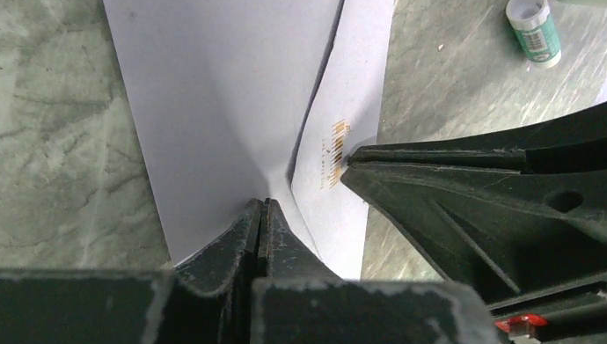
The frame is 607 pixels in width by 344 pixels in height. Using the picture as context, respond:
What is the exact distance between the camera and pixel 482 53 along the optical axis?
0.23m

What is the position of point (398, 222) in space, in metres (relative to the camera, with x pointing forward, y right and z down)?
(0.170, 0.041, 0.022)

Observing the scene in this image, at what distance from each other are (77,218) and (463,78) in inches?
8.22

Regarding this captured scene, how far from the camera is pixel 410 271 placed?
30.9 cm

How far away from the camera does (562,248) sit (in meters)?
0.14

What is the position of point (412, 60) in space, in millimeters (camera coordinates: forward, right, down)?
(181, 51, -53)

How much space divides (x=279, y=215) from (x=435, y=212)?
69 mm

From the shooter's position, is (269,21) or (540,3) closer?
(269,21)

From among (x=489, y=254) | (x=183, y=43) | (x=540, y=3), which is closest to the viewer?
(x=183, y=43)

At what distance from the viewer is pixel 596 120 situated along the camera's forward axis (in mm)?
135

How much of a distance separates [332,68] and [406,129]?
0.253 ft

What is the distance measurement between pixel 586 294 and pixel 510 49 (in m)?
0.17

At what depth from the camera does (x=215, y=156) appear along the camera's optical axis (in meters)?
0.13

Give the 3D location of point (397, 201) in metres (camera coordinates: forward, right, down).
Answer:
(0.163, 0.039, 0.012)

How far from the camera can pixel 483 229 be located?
15.0 centimetres

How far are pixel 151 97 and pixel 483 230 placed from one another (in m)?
0.13

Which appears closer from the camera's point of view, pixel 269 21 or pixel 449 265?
pixel 269 21

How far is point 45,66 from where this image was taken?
0.273 ft

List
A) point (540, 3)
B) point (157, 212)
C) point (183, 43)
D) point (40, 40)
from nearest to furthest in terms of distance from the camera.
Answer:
point (40, 40)
point (183, 43)
point (157, 212)
point (540, 3)

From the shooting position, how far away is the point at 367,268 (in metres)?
0.25

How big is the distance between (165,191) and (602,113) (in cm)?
15.0

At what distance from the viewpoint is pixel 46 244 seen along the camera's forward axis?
0.10m
